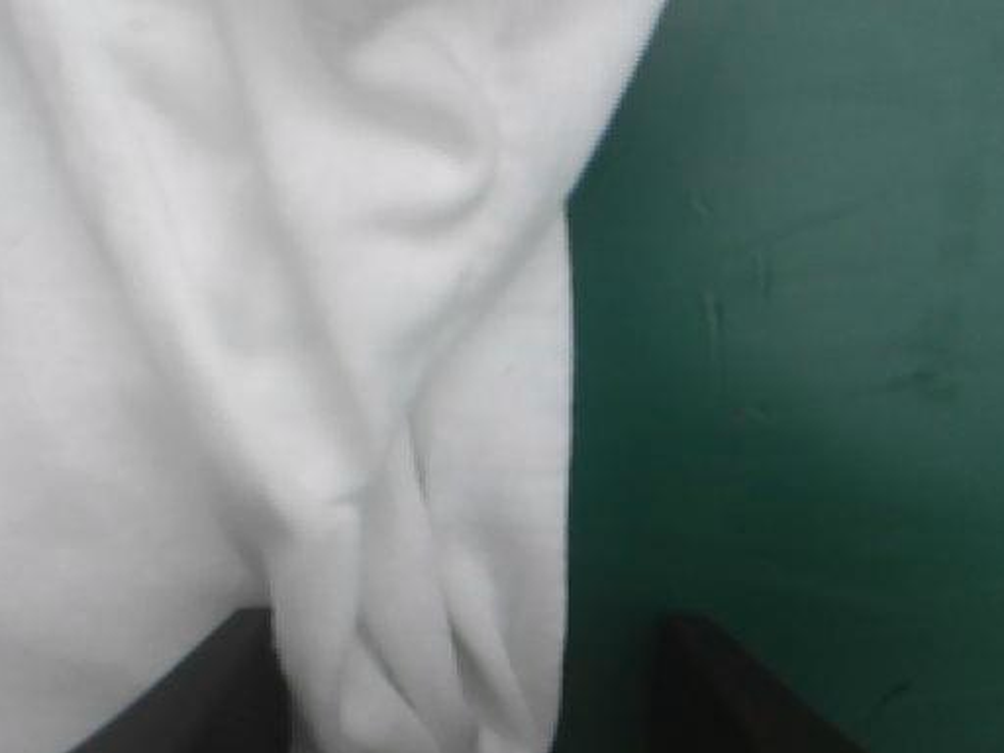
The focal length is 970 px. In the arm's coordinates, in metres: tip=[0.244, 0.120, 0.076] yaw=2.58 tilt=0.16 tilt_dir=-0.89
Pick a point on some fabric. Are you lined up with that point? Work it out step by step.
Fabric: pixel (202, 328)
Spot straight below the gripper: (471, 679)
Offset right in the picture ≈ -0.028 m
Offset up in the picture ≈ 0.046 m
Picture right, in the arm's axes = (cos(yaw), sin(yaw)) = (cos(2.58), sin(2.58)) = (-0.846, 0.533)
Picture up, in the arm's axes = (-sin(yaw), cos(yaw)) = (-0.533, -0.846)
Move = offset right × picture right + offset up × picture up = -0.028 × (-0.846, 0.533) + 0.046 × (-0.533, -0.846) = (-0.001, -0.054) m
Target = tip + move = (0.244, 0.120) + (-0.001, -0.054) = (0.243, 0.066) m
Distance to move = √((-0.001)² + (-0.054)²) = 0.054 m
Lined up (within 0.02 m)? 0.054 ≥ 0.02, so no
